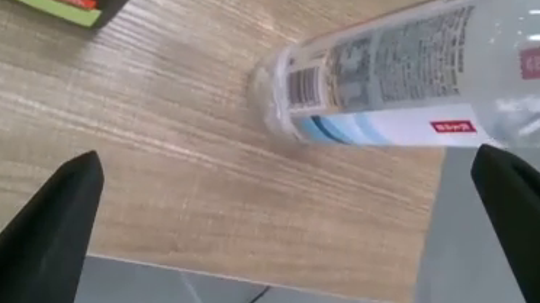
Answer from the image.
Q: the depth at pixel <264, 232>, in inches?
A: 11.6 in.
Q: Find out if pixel <366, 184> is farther than 7 in from the camera
A: Yes.
Q: Report the depth value at pixel <411, 81>. Use inches.
A: 7.4 in.
Q: How much farther from the viewer is pixel <288, 167> than pixel <10, 21>, in inches?
A: 3.1 in.
